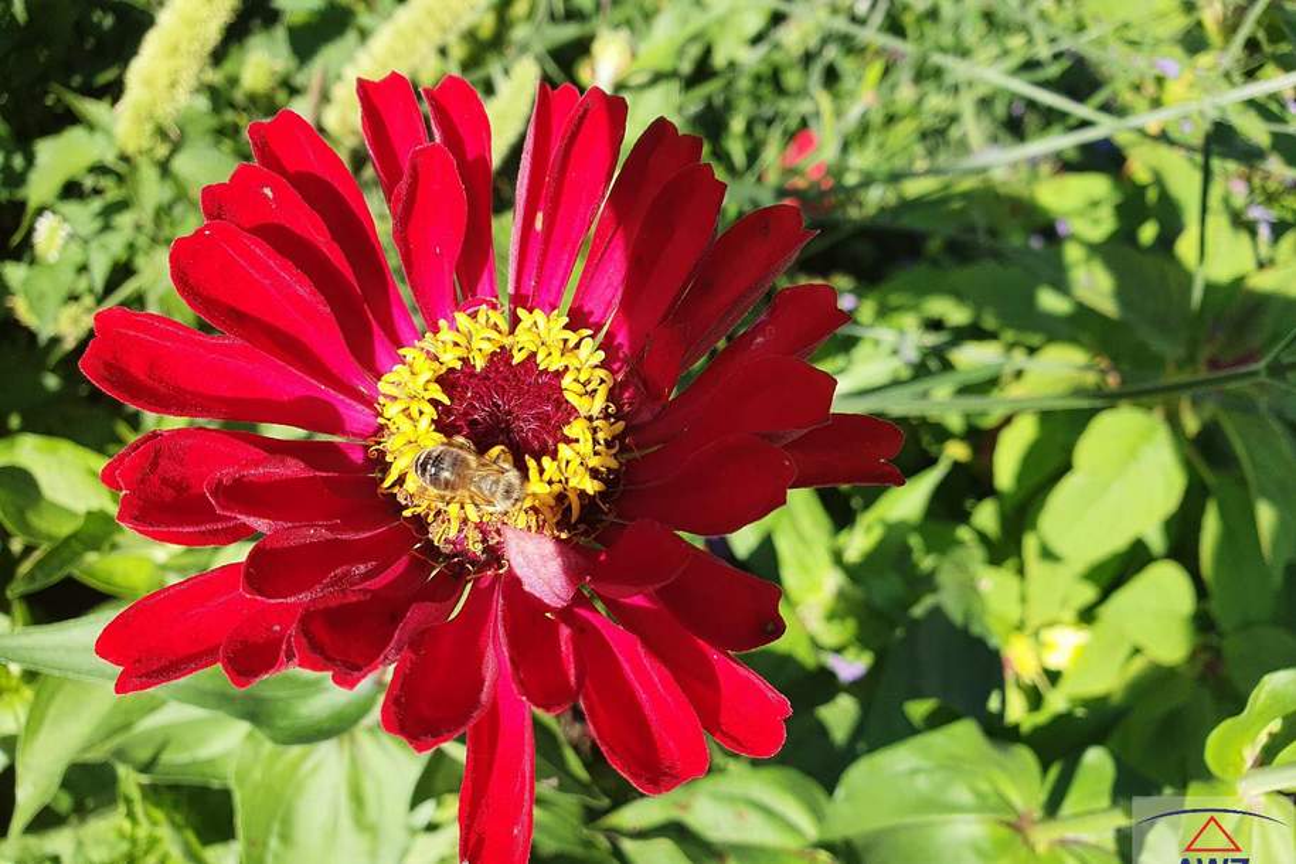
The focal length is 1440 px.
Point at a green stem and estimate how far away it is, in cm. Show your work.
Pixel: (1060, 400)
Edges: (834, 408), (1285, 370)
Size in pixels = √((1285 - 834)² + (408 - 370)²) = 453 px
Real size ≈ 6.7 cm
Distance = focal length × real size / size in pixels = 1440 × 6.7 / 453 = 21.3 cm
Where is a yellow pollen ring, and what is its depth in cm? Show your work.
Pixel: (541, 476)
Edges: (380, 425), (623, 422)
Size in pixels = √((623 - 380)² + (425 - 422)²) = 243 px
Real size ≈ 3.0 cm
Distance = focal length × real size / size in pixels = 1440 × 3.0 / 243 = 17.8 cm
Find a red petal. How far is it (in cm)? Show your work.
Pixel: (208, 378)
Edges: (89, 344), (376, 424)
Size in pixels = √((376 - 89)² + (424 - 344)²) = 298 px
Real size ≈ 3.3 cm
Distance = focal length × real size / size in pixels = 1440 × 3.3 / 298 = 15.9 cm
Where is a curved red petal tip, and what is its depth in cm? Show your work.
Pixel: (638, 708)
Edges: (580, 606), (679, 783)
Size in pixels = √((679 - 580)² + (783 - 606)²) = 203 px
Real size ≈ 2.1 cm
Distance = focal length × real size / size in pixels = 1440 × 2.1 / 203 = 14.9 cm
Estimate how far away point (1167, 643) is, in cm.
24.0
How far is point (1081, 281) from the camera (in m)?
0.256
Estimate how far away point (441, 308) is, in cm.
18.6
